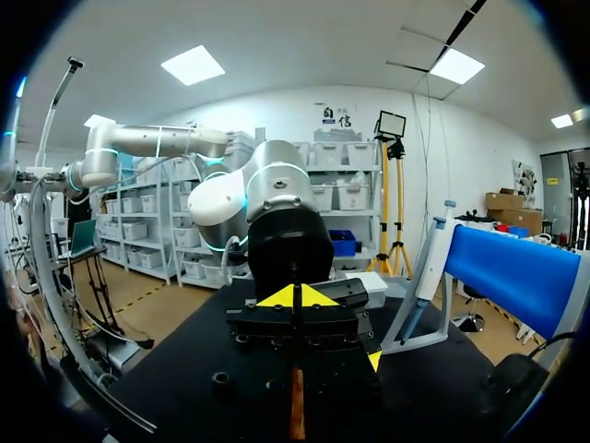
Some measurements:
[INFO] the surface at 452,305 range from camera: 139 centimetres.
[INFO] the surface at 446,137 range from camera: 206 centimetres.
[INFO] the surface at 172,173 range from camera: 199 centimetres.
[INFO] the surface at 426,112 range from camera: 206 centimetres.
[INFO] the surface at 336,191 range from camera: 177 centimetres.
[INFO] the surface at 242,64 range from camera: 166 centimetres.
